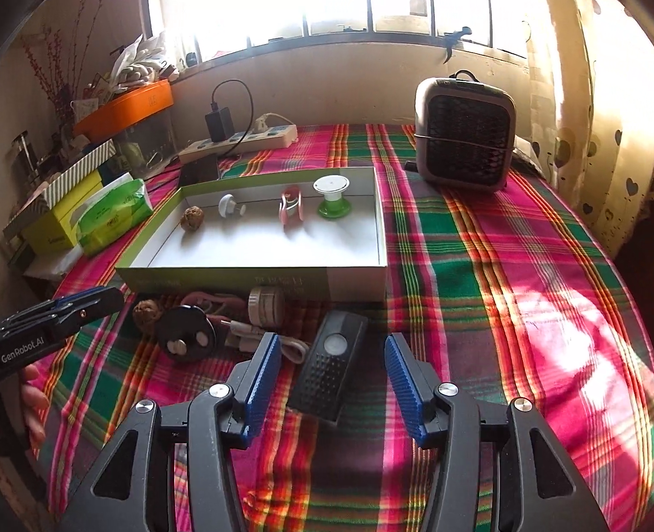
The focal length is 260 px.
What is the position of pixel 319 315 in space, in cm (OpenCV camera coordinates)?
(-0.5, 3.4, 17.7)

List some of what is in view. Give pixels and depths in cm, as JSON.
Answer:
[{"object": "black remote", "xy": [330, 366], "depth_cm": 12.9}, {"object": "plaid cloth", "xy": [504, 263], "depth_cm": 19.1}, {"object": "shallow white box", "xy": [229, 272], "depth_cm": 17.0}, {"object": "black disc", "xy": [185, 334], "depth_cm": 15.3}, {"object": "small grey heater", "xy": [465, 129], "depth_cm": 22.5}]

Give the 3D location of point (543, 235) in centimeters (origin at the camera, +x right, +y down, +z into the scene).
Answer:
(23.4, -3.5, 21.3)

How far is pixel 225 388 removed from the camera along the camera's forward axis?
75mm

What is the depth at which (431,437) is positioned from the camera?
0.199ft

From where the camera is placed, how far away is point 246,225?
26.3 centimetres

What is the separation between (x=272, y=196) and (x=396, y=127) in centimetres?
34.9

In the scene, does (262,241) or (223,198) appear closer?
(262,241)

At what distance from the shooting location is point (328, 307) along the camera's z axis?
181mm

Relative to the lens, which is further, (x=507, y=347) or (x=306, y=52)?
(x=306, y=52)

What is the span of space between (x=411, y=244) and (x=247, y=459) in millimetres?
202

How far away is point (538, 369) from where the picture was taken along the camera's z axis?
123 millimetres

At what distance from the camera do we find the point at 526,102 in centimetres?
39.6

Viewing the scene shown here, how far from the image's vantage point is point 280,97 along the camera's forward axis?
1.671 feet

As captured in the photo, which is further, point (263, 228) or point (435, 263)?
point (263, 228)

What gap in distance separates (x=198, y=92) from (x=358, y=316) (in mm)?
673

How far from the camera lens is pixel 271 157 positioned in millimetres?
397

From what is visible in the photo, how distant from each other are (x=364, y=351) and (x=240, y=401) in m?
0.098
